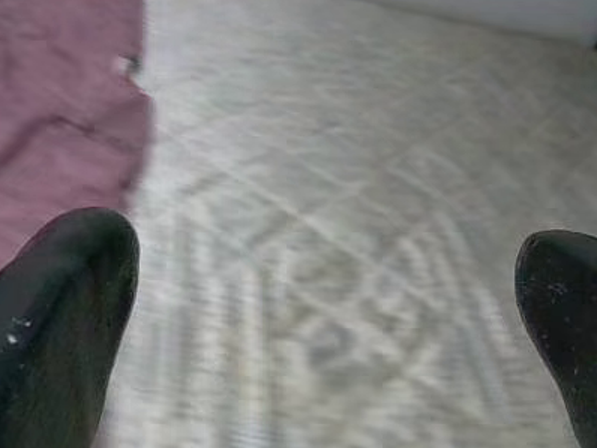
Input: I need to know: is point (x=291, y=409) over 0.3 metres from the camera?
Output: yep
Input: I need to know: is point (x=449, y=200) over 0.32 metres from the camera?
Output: yep
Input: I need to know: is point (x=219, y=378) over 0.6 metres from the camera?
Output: nope
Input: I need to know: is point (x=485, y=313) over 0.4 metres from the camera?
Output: yep
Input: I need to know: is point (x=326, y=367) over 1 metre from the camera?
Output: nope
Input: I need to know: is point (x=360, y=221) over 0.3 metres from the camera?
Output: yep
